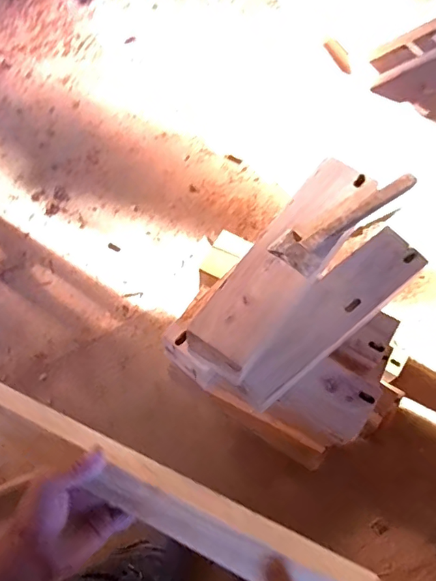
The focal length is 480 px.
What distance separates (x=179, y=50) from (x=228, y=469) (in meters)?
1.759

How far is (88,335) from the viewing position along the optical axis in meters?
1.570

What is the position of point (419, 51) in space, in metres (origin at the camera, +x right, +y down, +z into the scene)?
(0.779, -0.912, 2.091)

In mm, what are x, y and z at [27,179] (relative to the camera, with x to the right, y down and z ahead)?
(-712, -404, 1835)

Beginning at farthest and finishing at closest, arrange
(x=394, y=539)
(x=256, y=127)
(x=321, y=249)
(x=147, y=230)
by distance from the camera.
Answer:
(x=256, y=127)
(x=147, y=230)
(x=394, y=539)
(x=321, y=249)

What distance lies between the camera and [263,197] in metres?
1.857

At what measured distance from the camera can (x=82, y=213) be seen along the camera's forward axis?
178.3 cm

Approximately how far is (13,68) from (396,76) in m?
1.581

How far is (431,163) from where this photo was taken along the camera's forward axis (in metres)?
1.944

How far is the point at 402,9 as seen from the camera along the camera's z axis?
82.67 inches

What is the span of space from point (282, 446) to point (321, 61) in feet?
5.282

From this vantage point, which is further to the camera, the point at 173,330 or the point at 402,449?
the point at 402,449

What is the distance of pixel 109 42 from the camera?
2.202 meters

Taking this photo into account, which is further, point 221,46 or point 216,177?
point 221,46

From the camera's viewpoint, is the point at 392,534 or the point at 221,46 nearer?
the point at 392,534

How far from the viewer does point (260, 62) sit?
7.212 ft

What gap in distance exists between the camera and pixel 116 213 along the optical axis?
177.9 cm

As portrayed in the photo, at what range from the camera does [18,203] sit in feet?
5.896

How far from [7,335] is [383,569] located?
1.379 meters

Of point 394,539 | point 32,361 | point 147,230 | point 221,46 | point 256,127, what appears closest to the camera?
point 394,539

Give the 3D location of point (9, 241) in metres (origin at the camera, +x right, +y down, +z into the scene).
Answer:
(-0.740, -0.170, 1.704)

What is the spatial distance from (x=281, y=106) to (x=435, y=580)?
5.776 feet

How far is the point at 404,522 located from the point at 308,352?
79.3cm
